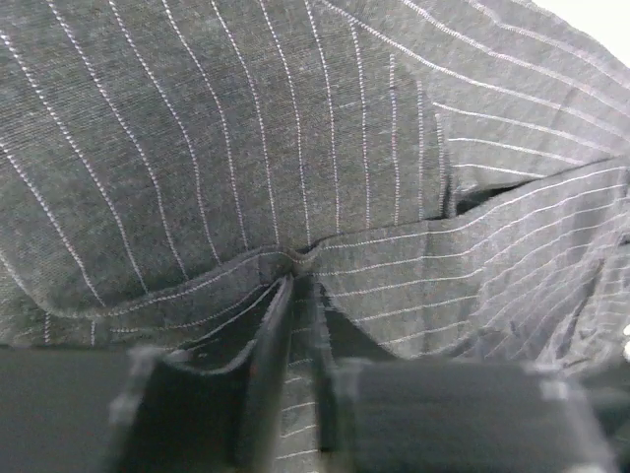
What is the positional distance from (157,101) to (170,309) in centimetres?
6.0

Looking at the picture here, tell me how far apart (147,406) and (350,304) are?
12.5 centimetres

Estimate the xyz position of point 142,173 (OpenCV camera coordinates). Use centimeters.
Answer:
(-4.6, -1.8, 10.3)

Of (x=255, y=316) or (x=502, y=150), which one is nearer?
(x=255, y=316)

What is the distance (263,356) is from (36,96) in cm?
8.1

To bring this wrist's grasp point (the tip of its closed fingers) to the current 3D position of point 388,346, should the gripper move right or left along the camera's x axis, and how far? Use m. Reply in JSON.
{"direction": "right", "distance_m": 0.040}

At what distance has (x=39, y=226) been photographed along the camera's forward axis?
0.097 meters

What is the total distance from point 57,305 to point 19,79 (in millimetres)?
58

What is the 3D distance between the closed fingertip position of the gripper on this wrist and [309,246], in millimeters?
19

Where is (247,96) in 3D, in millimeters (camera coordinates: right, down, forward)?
(-19, -41, 110)

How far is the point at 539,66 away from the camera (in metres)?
0.181

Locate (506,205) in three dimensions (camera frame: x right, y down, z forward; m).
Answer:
(0.104, -0.018, 0.206)

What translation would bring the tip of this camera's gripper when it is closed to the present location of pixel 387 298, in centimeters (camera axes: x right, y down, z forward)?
(3.8, 0.8, 1.8)

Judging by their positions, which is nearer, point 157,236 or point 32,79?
point 32,79

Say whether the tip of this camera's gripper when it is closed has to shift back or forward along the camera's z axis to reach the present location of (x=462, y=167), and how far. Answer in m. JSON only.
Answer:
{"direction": "forward", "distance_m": 0.028}

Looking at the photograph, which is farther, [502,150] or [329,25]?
[502,150]

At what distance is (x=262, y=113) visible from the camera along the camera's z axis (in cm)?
11.3

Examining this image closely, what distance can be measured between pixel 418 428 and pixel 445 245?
0.506 ft

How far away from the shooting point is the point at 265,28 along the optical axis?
0.347 feet

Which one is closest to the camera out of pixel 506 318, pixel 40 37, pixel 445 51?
pixel 40 37

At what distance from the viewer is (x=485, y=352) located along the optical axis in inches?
9.07

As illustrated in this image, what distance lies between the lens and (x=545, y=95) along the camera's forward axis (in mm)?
193

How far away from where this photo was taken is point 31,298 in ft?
0.332

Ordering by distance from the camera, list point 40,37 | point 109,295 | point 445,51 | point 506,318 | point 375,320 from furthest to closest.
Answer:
point 506,318 → point 375,320 → point 445,51 → point 109,295 → point 40,37

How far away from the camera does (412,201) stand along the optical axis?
155 millimetres

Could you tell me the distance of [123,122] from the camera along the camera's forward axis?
0.326 ft

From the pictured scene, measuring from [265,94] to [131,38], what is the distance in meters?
0.036
